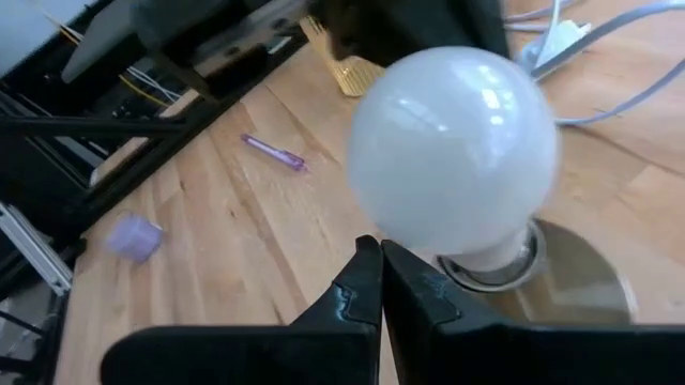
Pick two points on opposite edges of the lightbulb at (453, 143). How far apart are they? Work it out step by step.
Physical span ≈ 6.2 cm
Opposite edges: (453, 46), (453, 253)
Span in pixels = 253 − 46 = 207 px
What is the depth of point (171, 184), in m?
0.472
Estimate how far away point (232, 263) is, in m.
0.321
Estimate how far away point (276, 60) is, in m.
0.518
